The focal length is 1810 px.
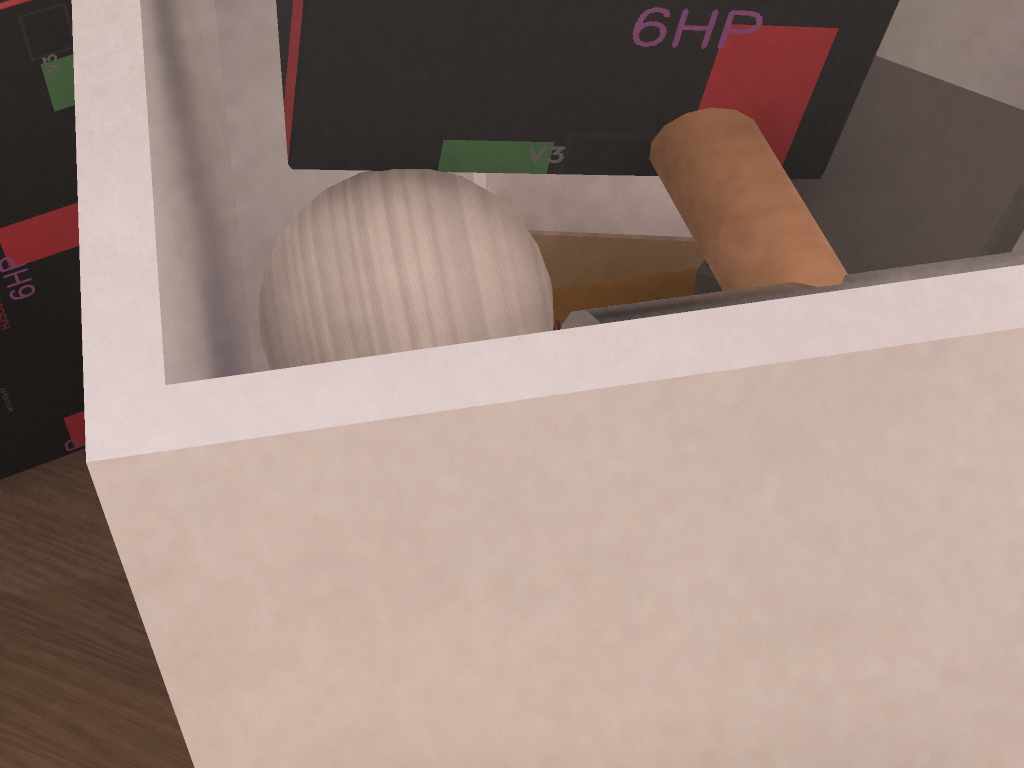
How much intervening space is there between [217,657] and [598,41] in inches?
5.83

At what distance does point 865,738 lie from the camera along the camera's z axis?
16.29 inches

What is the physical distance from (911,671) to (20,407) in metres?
0.271

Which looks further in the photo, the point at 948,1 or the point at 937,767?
the point at 948,1

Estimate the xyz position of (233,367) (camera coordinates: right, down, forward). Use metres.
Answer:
(-0.073, -0.004, 0.473)

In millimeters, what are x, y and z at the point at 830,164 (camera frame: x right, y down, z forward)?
(77, -53, 439)

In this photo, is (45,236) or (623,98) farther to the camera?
(45,236)

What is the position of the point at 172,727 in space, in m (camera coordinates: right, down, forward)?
(-0.093, 0.094, 0.495)

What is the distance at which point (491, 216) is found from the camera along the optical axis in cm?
39.4

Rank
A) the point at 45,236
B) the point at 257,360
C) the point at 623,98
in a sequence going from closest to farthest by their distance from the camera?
the point at 623,98 < the point at 45,236 < the point at 257,360

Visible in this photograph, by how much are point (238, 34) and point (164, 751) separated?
28.4cm

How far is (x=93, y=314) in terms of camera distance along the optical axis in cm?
30.0

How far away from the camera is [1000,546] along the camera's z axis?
353mm

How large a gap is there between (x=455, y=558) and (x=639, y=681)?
0.069 m

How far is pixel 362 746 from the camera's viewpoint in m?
0.375

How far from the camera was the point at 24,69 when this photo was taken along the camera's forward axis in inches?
17.15

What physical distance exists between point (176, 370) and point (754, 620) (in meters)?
0.126

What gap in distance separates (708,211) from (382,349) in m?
0.076

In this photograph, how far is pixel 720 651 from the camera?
1.208 ft

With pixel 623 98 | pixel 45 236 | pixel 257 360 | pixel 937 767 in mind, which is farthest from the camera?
pixel 257 360

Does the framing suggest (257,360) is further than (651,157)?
Yes

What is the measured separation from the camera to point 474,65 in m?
0.378

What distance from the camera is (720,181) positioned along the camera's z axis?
1.273 feet
